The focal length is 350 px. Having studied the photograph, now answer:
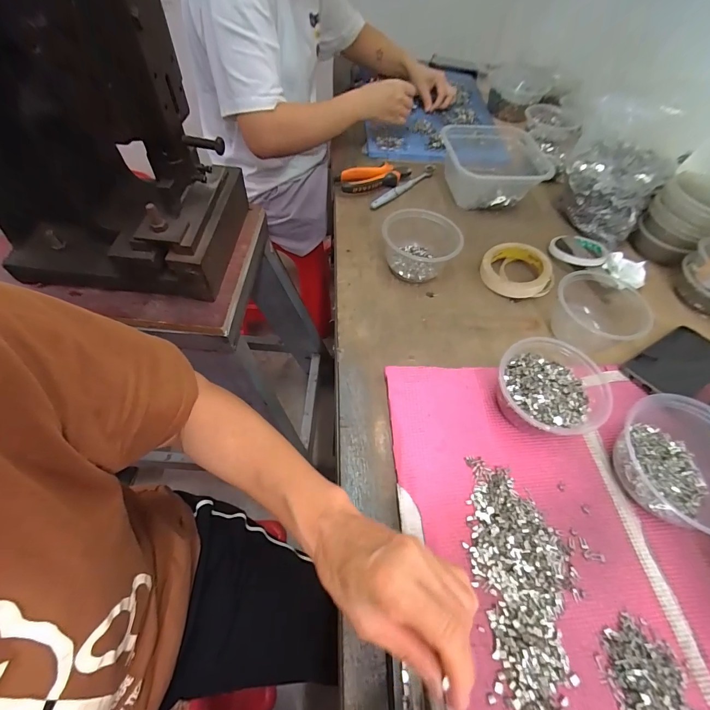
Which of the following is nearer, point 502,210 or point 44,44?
point 44,44

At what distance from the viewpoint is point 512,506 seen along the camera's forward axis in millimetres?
344

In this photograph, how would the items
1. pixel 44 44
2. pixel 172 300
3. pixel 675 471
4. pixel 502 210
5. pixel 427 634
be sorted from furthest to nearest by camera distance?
1. pixel 502 210
2. pixel 172 300
3. pixel 675 471
4. pixel 44 44
5. pixel 427 634

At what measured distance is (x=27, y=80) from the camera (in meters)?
0.340

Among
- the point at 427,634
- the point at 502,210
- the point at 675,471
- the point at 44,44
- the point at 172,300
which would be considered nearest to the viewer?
the point at 427,634

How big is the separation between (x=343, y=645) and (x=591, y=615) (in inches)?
8.52

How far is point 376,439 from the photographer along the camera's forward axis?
1.293 feet

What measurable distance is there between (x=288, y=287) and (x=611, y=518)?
2.343 feet

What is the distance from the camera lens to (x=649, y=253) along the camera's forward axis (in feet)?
1.927

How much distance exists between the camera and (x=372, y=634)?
0.231 meters

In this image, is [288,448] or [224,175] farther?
[224,175]

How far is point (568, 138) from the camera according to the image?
741 mm

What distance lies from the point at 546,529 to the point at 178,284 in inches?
21.40

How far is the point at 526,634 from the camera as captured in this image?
0.291 m

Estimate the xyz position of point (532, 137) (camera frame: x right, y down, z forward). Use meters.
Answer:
(0.350, -0.428, 0.691)

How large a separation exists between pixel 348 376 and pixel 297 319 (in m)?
0.514

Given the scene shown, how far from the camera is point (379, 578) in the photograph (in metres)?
0.216

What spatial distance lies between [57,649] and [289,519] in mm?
151

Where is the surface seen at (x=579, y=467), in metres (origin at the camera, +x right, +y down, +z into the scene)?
(0.243, 0.122, 0.381)

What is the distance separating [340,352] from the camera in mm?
452

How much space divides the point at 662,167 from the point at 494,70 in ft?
1.834

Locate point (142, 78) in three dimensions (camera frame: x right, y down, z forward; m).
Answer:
(-0.218, -0.284, 0.360)

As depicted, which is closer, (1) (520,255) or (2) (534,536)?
(2) (534,536)
